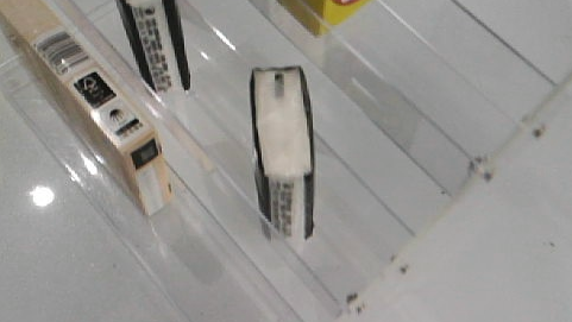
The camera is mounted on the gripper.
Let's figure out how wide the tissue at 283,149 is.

Somewhere near 2.5 cm.

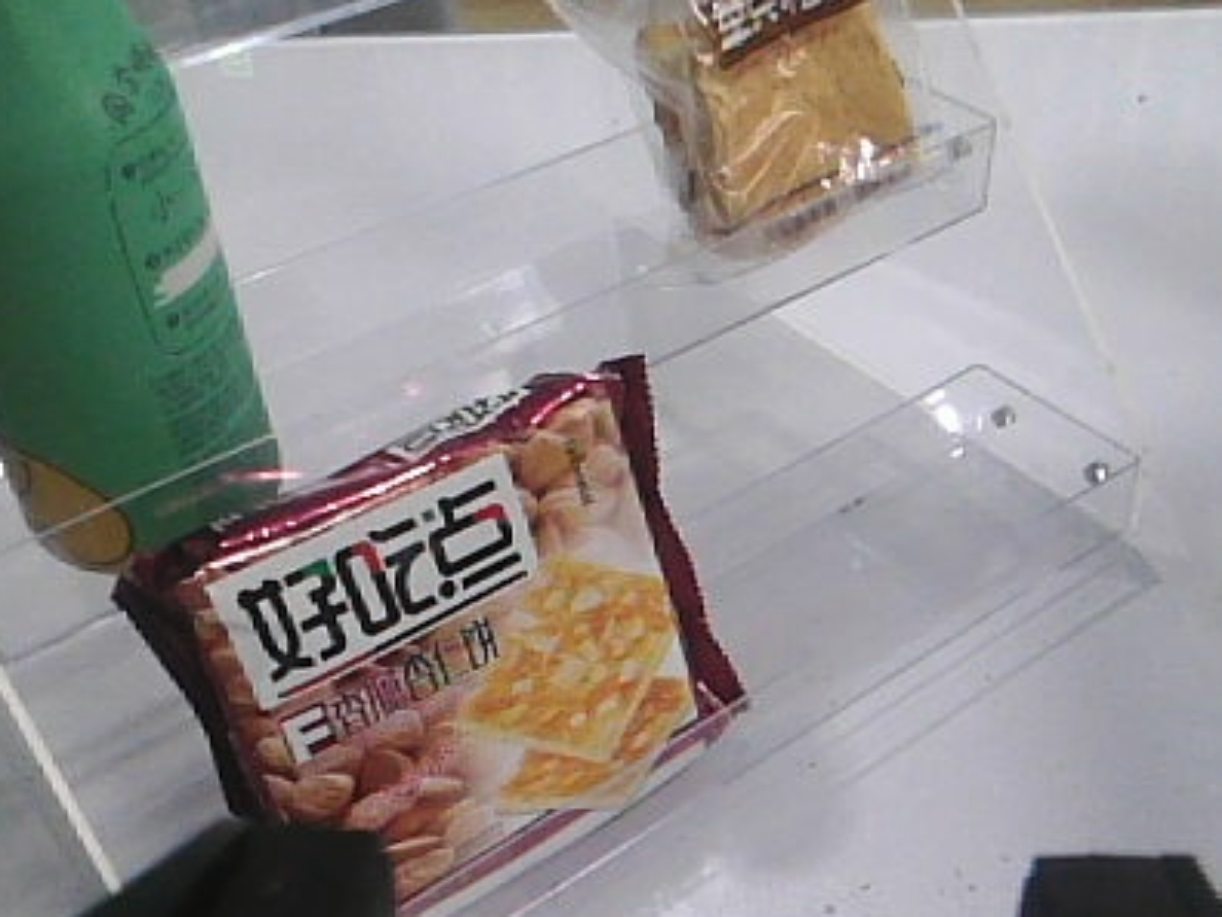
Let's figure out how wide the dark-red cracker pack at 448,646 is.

Somewhere near 13.8 cm.

